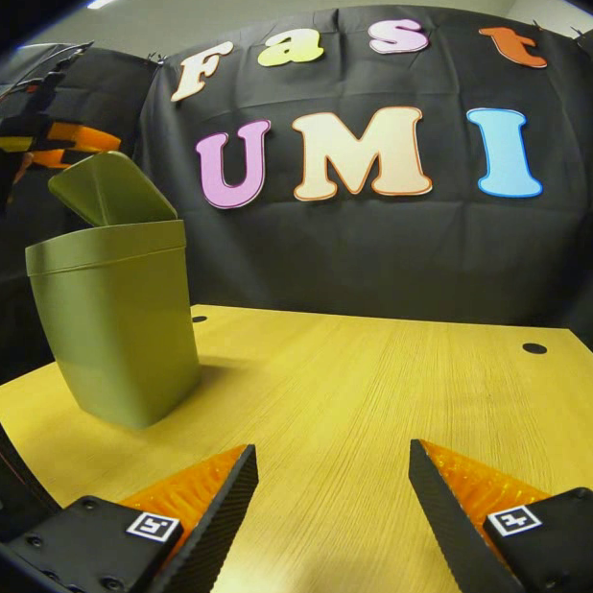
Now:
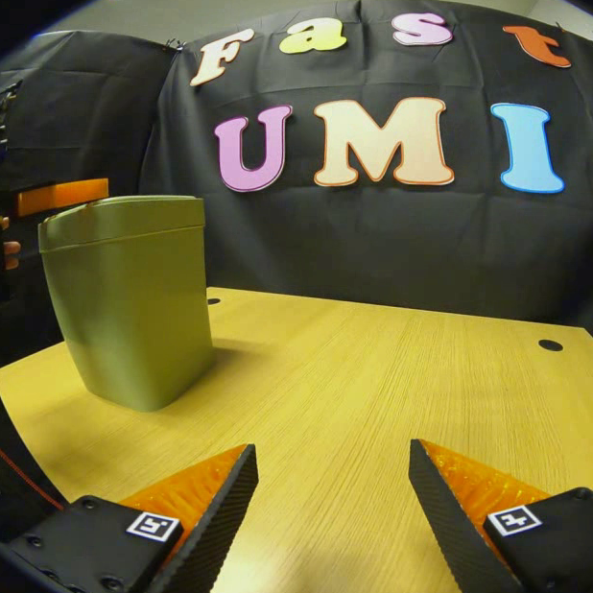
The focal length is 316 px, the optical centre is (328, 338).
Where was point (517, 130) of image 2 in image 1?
[494, 135]
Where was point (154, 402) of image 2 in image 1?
[144, 419]
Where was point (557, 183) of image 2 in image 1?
[534, 187]
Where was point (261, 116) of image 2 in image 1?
[241, 132]
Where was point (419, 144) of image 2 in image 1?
[397, 154]
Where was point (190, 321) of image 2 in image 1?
[176, 338]
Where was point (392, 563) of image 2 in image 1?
[379, 568]
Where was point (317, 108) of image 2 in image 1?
[295, 122]
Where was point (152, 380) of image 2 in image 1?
[141, 397]
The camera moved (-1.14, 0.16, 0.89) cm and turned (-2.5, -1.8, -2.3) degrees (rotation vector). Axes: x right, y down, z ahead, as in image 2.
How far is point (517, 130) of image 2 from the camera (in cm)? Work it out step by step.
Same point in image 1: (494, 135)
Lens distortion: too large to triangulate
Depth ≈ 48.7 cm
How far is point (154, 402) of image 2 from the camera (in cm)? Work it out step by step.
Same point in image 1: (144, 419)
Lens distortion: too large to triangulate
Depth ≈ 34.2 cm
